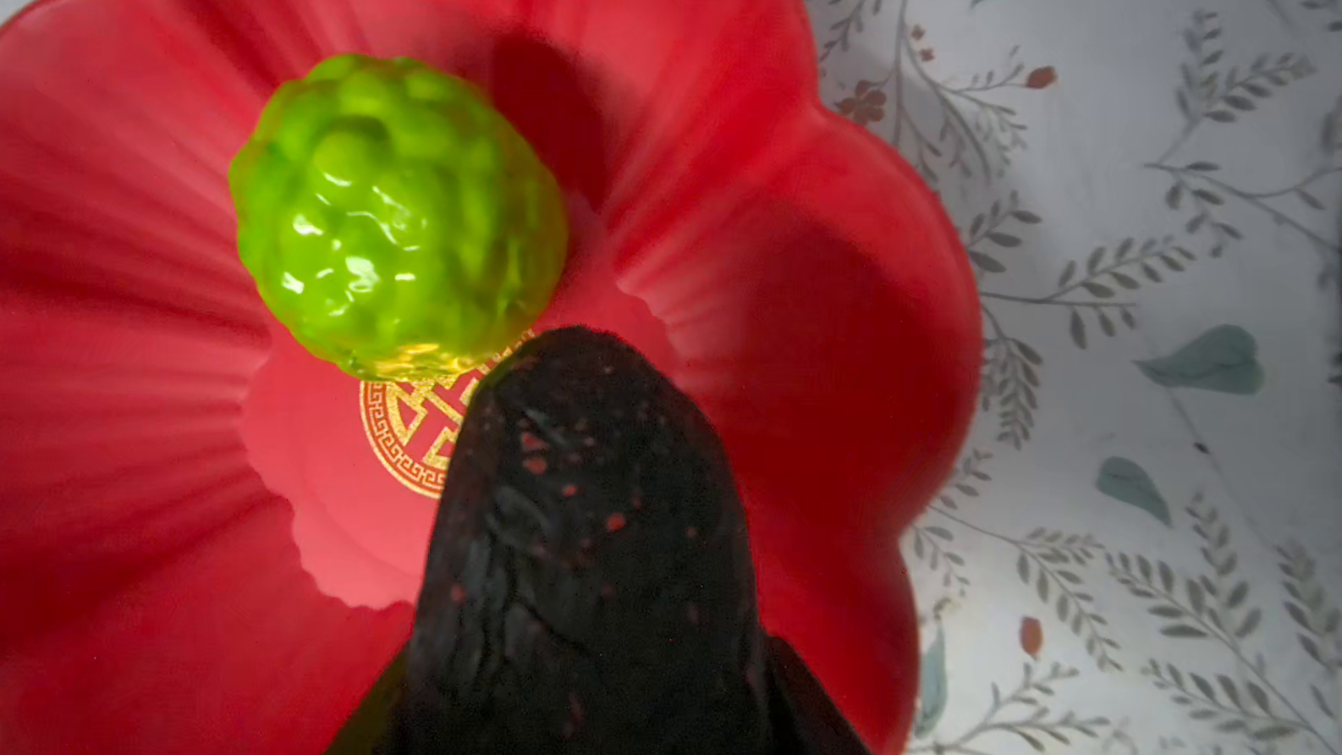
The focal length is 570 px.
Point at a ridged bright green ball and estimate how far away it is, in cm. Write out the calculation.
Location: (398, 217)
Edge pixels: (280, 321), (505, 119)
Size in pixels = √((505 − 280)² + (321 − 119)²) = 302 px
Real size ≈ 6.3 cm
Depth = focal length × real size / size in pixels = 570 × 6.3 / 302 = 11.9 cm
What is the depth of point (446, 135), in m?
0.116
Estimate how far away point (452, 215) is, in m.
0.113
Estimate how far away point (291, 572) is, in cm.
17.4
